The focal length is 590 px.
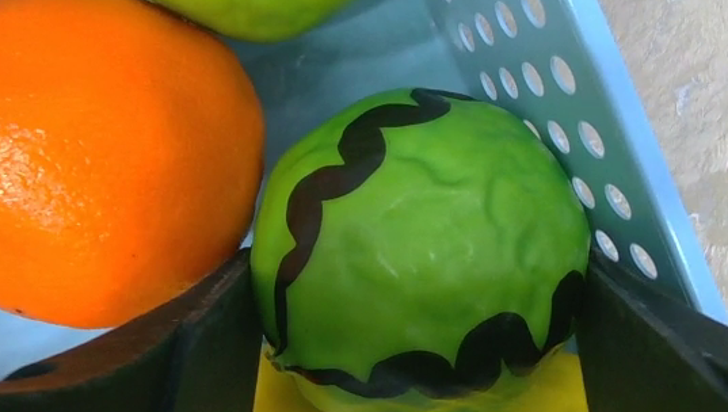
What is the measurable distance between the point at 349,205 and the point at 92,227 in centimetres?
4.7

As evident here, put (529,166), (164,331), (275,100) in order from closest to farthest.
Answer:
1. (164,331)
2. (529,166)
3. (275,100)

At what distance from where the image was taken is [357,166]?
11.4 cm

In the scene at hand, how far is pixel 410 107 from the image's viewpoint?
125 millimetres

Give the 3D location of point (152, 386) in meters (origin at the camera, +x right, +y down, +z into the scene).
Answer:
(-0.028, 0.024, 0.084)

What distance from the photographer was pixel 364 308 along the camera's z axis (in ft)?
0.353

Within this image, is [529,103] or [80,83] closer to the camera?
[80,83]

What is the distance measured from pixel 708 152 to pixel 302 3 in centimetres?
15.2

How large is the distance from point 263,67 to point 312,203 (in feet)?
0.254

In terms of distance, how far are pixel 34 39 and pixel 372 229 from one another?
71mm

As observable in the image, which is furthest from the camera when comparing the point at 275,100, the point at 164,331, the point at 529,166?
the point at 275,100

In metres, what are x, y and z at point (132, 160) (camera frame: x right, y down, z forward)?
(-0.042, -0.009, 0.113)

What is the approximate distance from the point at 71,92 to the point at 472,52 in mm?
98

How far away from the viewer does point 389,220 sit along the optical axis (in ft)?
0.353

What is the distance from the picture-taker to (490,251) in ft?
0.350

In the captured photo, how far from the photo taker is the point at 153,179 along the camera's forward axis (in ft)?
0.376

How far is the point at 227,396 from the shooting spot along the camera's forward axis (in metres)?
0.113

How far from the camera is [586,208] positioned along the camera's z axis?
137 mm

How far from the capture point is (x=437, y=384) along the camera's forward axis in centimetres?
10.9

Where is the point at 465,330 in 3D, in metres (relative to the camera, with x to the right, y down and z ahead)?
(0.018, 0.022, 0.106)

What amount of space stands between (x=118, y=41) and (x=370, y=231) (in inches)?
2.36

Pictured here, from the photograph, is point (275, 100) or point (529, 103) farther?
point (275, 100)

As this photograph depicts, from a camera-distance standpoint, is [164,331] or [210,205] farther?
[210,205]
